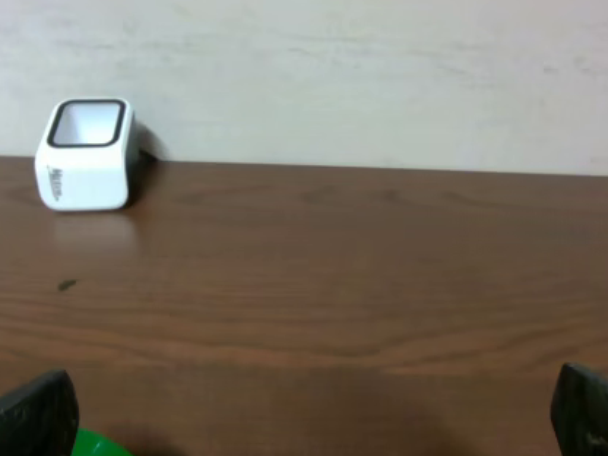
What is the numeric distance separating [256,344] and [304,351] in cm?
3.5

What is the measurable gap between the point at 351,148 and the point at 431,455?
0.406 m

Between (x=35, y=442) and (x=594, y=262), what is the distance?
18.93 inches

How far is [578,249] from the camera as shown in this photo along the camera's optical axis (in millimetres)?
461

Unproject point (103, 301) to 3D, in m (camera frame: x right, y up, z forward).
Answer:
(-0.158, -0.058, 0.372)

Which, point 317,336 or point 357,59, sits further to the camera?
point 357,59

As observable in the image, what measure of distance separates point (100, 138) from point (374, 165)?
1.066ft

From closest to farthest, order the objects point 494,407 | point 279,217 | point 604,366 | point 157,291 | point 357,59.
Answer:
point 494,407 → point 604,366 → point 157,291 → point 279,217 → point 357,59

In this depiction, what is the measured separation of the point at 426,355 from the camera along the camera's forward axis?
0.332m

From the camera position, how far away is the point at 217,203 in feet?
1.704

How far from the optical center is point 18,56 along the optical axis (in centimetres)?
55.1

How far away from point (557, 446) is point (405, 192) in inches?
13.04

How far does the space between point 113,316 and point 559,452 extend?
0.311m

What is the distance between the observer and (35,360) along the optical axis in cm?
31.8

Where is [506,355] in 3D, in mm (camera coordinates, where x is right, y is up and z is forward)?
(144, -91, 334)

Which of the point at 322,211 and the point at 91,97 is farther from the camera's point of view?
the point at 91,97

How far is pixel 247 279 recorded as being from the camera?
0.403 m

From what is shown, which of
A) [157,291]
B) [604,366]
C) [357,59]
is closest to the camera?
[604,366]

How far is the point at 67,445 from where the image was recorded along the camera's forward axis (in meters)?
0.092

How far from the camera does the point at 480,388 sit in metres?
0.309

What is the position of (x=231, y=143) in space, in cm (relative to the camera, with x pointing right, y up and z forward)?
(-9.1, 10.6, 60.0)

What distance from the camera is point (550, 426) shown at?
11.20 inches
